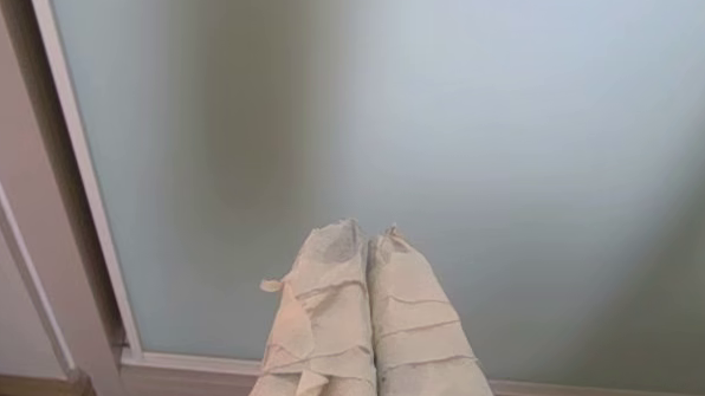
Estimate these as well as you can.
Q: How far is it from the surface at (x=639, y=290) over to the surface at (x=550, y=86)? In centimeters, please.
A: 25.0 cm
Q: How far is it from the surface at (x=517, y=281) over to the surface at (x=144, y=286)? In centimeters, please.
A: 33.9 cm
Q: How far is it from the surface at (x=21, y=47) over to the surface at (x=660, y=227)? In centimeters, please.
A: 49.3 cm
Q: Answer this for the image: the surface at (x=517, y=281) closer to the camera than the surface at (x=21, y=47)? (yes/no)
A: no
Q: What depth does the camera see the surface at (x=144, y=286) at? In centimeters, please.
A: 70.2 cm
